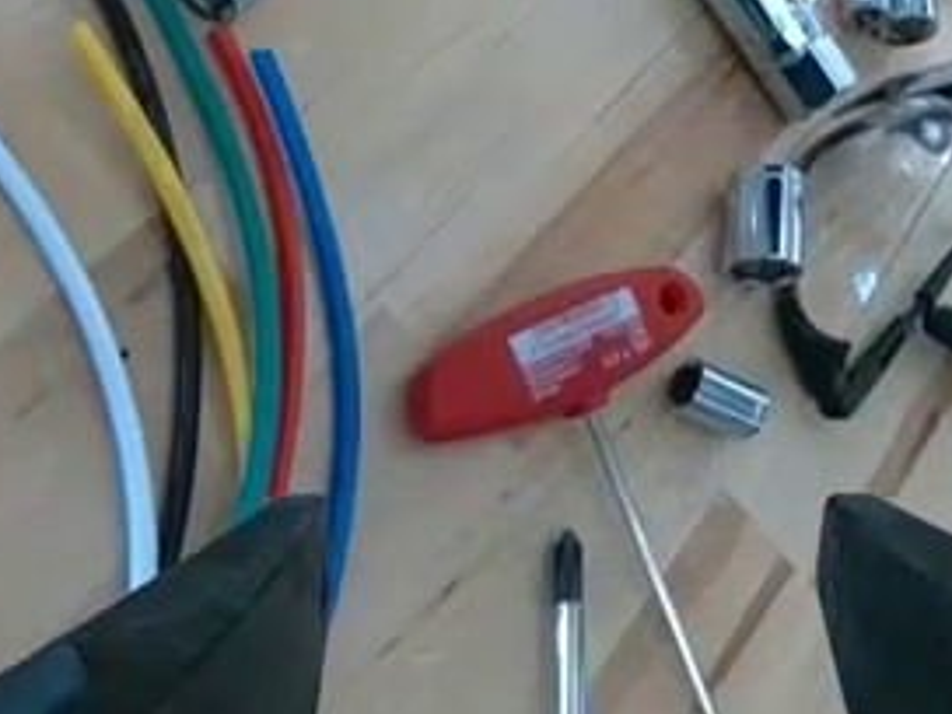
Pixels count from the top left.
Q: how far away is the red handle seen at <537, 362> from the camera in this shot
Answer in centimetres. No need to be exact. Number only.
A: 23
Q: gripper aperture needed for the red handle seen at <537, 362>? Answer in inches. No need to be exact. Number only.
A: 1
